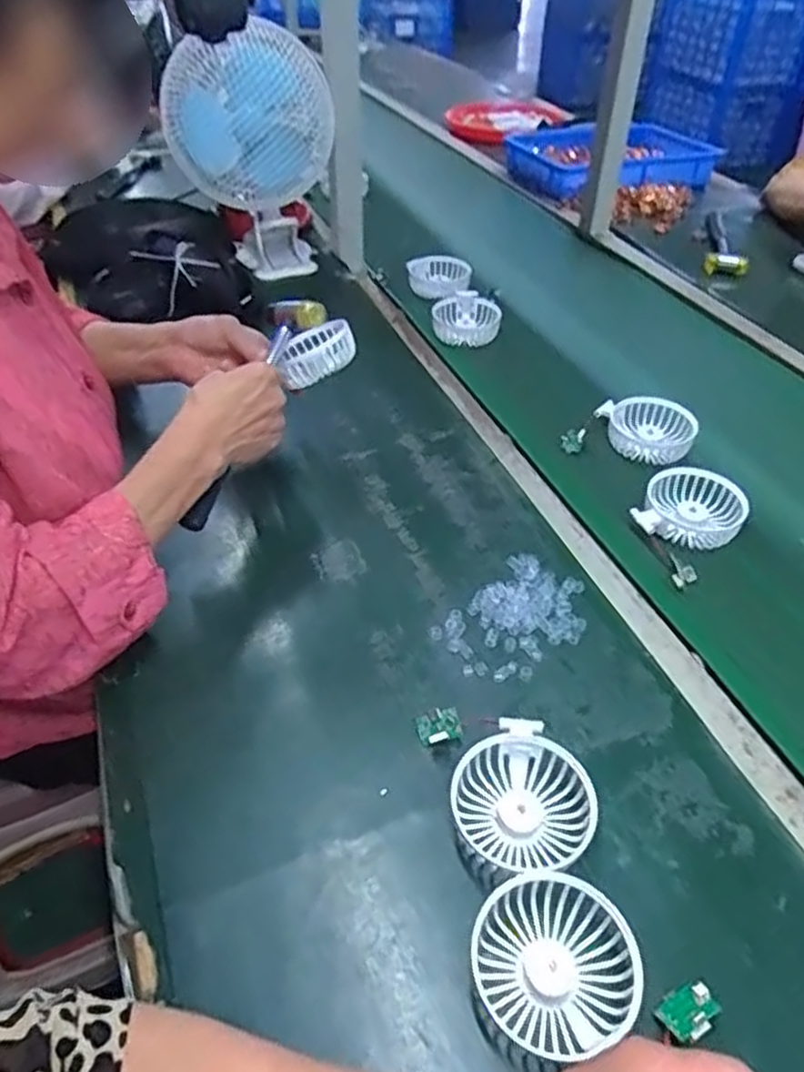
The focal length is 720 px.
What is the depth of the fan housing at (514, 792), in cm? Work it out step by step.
Edge pixels: (503, 717), (503, 881)
Actual span ≈ 10.8 cm
Span in the image = 881 − 717 = 164 px
Depth = focal length × actual span ÷ span in the image = 720 × 10.8 ÷ 164 = 47.4 cm
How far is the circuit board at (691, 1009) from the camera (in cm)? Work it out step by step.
Edge pixels: (664, 1030), (709, 988)
Actual span ≈ 3.4 cm
Span in the image = √((709 − 664)² + (1030 − 988)²) = 62 px
Depth = focal length × actual span ÷ span in the image = 720 × 3.4 ÷ 62 = 39.5 cm
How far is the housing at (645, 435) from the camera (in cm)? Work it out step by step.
Edge pixels: (592, 413), (697, 435)
Actual span ≈ 11.7 cm
Span in the image = √((697 − 592)² + (435 − 413)²) = 107 px
Depth = focal length × actual span ÷ span in the image = 720 × 11.7 ÷ 107 = 78.7 cm
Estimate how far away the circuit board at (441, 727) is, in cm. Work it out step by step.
Edge pixels: (416, 732), (461, 721)
Actual span ≈ 3.3 cm
Span in the image = √((461 − 416)² + (732 − 721)²) = 46 px
Depth = focal length × actual span ÷ span in the image = 720 × 3.3 ÷ 46 = 51.7 cm
